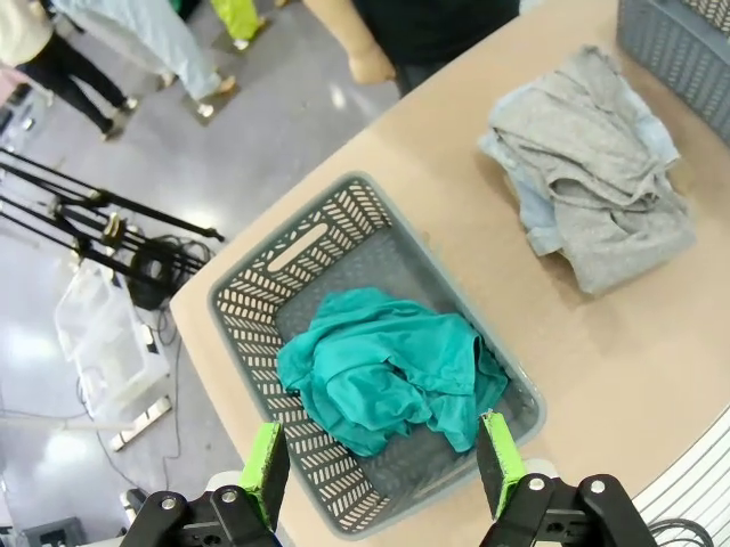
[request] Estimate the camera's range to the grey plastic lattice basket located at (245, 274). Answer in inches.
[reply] 17.5
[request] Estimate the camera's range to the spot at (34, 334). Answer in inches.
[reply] 85.2
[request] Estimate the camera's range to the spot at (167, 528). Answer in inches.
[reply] 2.9
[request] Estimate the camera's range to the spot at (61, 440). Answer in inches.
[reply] 74.0
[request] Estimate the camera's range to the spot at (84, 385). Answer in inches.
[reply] 66.1
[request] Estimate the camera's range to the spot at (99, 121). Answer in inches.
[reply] 86.0
